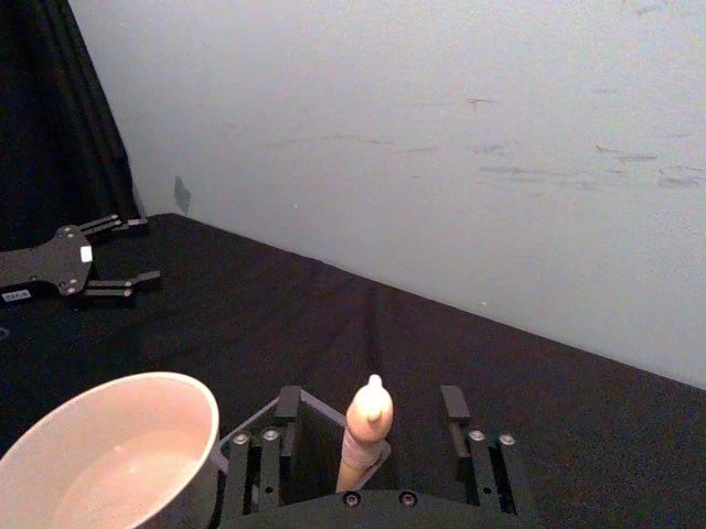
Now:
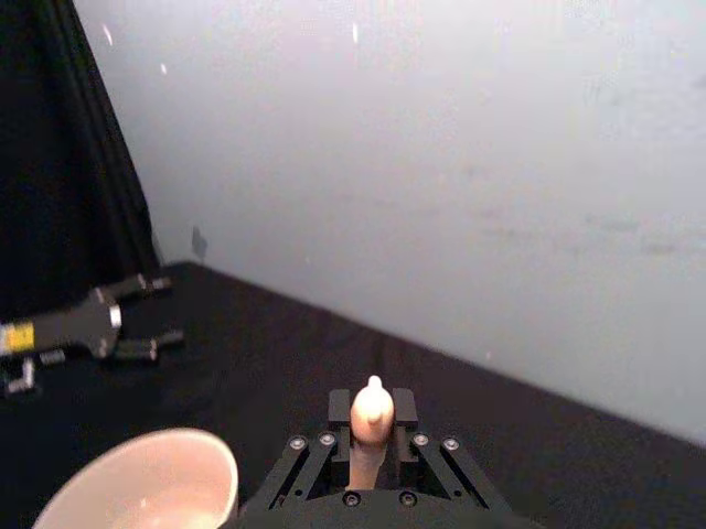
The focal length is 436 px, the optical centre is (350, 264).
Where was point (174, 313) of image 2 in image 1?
[155, 263]
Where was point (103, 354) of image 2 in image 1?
[72, 291]
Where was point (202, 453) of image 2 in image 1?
[182, 397]
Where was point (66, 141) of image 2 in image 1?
[34, 80]
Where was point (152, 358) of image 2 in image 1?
[126, 296]
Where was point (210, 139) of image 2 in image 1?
[191, 76]
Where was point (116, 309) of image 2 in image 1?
[87, 247]
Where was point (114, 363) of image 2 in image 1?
[84, 301]
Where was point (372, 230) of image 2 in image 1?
[365, 172]
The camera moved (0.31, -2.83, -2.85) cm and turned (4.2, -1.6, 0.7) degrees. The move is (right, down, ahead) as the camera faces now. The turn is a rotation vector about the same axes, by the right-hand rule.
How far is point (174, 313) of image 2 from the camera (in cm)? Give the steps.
In image 1: (155, 263)
Lens distortion: small
Corrected for the turn = (155, 263) rotated by (-4.2, 1.6, -0.7) degrees = (169, 297)
Parallax in y = 297 - 313 = -16 px
Pixels from centre = 297 - 264 = 33 px
Depth = (focal length * move down - pixels from centre * move ahead) / parallax = (436 * (-2.83) - 33 * (-2.85)) / (-16) = (-1233.88 - (-94.05)) / (-16) = -1139.83 / (-16) = 71.2 cm
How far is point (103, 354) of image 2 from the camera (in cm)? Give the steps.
In image 1: (72, 291)
Lens distortion: small
Corrected for the turn = (72, 291) rotated by (-4.2, 1.6, -0.7) degrees = (87, 326)
Parallax in y = 326 - 354 = -28 px
Pixels from centre = 326 - 264 = 62 px
Depth = (focal length * move down - pixels from centre * move ahead) / parallax = (436 * (-2.83) - 62 * (-2.85)) / (-28) = (-1233.88 - (-176.7)) / (-28) = -1057.18 / (-28) = 37.8 cm
